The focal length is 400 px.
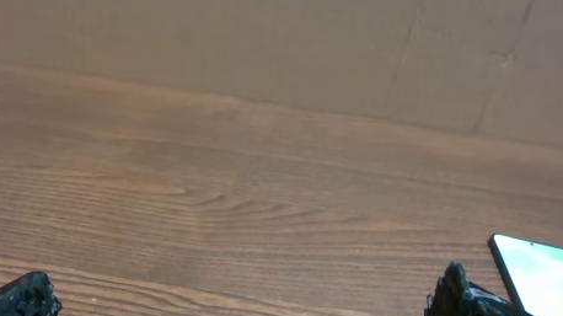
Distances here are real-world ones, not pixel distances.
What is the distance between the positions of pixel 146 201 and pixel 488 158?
1.516 feet

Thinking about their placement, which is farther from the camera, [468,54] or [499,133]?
[499,133]

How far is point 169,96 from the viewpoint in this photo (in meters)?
0.583

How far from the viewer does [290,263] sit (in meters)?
0.335

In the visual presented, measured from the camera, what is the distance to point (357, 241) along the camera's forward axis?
37.4 cm

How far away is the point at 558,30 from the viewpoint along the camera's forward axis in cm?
56.7

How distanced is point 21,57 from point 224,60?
1.089ft

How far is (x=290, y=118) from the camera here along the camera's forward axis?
58.4 centimetres

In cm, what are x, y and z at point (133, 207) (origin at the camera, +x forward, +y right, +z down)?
(36.1, -13.8, 4.6)

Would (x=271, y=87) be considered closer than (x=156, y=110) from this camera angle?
No

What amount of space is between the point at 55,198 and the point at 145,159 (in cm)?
10.4

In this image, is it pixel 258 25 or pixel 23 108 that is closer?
pixel 23 108

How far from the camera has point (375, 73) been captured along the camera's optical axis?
1.980 ft

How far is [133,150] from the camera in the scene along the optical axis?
44.1cm

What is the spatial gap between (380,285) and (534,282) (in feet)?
0.450

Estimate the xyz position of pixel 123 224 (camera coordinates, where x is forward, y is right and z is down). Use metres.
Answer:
(0.340, -0.138, 0.058)

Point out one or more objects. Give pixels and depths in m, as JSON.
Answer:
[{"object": "cardboard wall", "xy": [224, 5], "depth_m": 0.560}]

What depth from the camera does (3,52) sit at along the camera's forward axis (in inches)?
23.76
